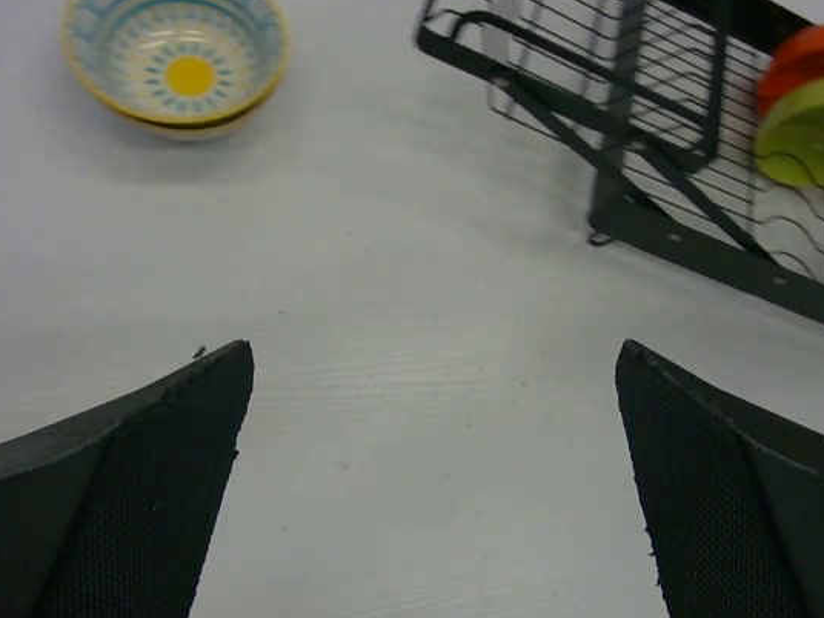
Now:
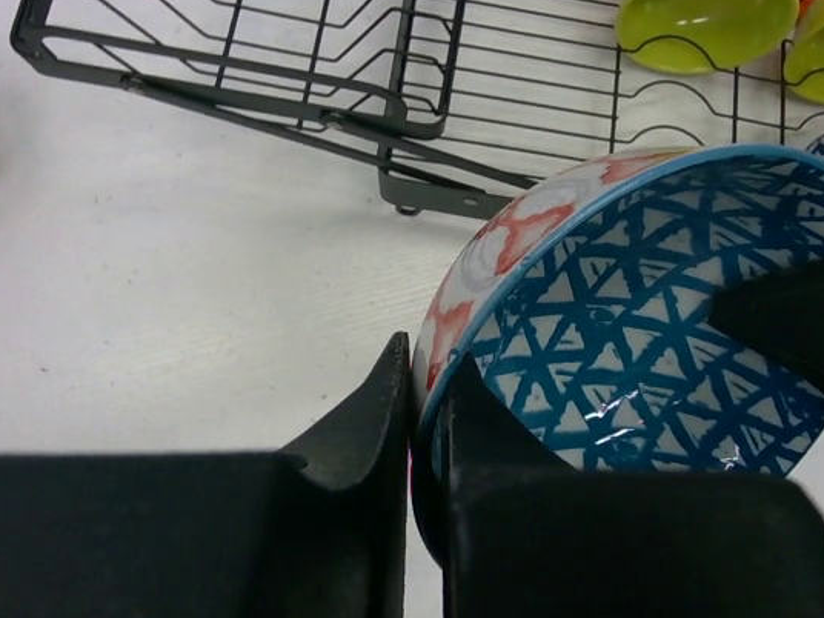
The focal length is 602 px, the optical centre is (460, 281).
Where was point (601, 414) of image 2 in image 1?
out of view
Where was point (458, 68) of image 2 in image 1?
hidden
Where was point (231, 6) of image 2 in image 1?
hidden
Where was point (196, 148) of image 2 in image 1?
[430, 152]
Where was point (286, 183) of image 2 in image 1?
[500, 198]
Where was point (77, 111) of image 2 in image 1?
[335, 98]
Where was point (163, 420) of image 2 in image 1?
[385, 377]
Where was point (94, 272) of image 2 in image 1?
[337, 235]
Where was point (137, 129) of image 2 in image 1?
[383, 125]
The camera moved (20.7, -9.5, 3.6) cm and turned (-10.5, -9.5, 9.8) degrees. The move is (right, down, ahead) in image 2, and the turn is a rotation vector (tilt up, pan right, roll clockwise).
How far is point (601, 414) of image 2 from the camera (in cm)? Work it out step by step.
Match in image 1: out of view, so can't triangulate
Depth ≈ 17.1 cm
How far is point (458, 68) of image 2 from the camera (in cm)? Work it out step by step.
Match in image 1: hidden, so can't triangulate
Depth ≈ 43.6 cm
